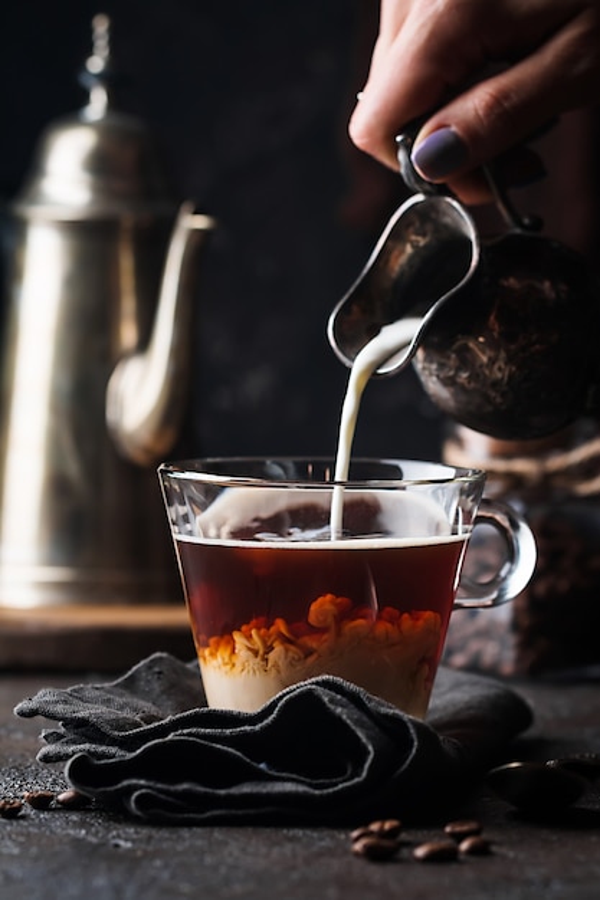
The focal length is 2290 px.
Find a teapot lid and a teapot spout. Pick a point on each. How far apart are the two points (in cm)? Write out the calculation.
Teapot lid: pixel (95, 155), depth ≈ 97.6 cm
Teapot spout: pixel (163, 355), depth ≈ 94.9 cm
Difference in the image plane ≈ 9.1 cm
Depth difference = 97.6 - 94.9 = 2.7 cm
Distance = sqrt(difference in the image plane^2 + depth difference^2) = sqrt(9.1^2 + 2.7^2) = 9.5 cm
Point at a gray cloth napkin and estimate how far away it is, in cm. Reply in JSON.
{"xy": [274, 749], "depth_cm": 63.5}
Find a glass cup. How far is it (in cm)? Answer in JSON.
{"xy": [331, 571], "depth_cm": 65.9}
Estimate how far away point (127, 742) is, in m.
0.64
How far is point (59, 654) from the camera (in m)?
0.89
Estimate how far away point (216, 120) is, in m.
1.30
